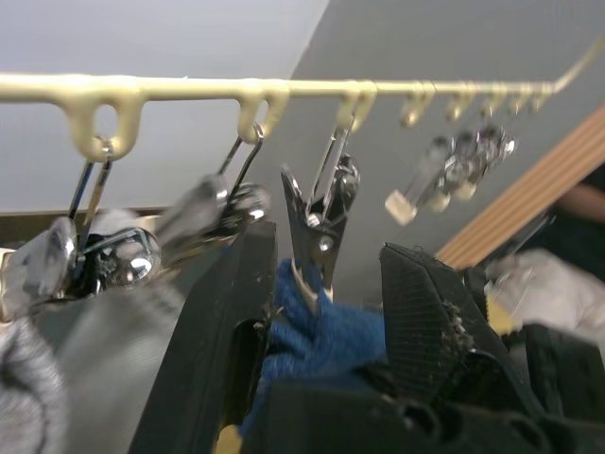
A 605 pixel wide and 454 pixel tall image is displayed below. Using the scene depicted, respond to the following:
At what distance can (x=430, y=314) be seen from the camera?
76 millimetres

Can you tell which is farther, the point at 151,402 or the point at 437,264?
the point at 437,264

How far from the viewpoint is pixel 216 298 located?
7.0cm

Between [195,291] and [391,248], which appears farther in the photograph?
[391,248]

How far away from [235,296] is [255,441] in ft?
0.092

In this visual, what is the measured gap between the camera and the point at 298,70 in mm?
980

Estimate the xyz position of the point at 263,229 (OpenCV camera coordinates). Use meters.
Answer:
(-0.010, 0.000, 0.091)

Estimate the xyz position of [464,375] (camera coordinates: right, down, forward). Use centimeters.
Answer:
(2.9, 2.6, 6.6)

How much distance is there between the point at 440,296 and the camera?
0.251 feet

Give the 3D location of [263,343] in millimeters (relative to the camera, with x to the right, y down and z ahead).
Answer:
(-7, 21, 68)

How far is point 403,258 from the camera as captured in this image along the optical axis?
0.314 feet

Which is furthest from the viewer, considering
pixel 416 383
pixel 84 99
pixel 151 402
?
pixel 84 99

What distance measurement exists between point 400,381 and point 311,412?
3.8 centimetres

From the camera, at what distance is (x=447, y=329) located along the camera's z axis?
70 millimetres

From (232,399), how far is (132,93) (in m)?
0.091

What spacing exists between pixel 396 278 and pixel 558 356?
8.4cm

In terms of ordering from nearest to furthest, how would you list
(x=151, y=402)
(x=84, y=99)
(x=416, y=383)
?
(x=151, y=402) < (x=416, y=383) < (x=84, y=99)

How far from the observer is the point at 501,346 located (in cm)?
6.7

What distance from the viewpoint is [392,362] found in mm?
84

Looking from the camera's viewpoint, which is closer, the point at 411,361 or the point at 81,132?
the point at 411,361

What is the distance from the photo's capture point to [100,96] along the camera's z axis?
0.344 feet
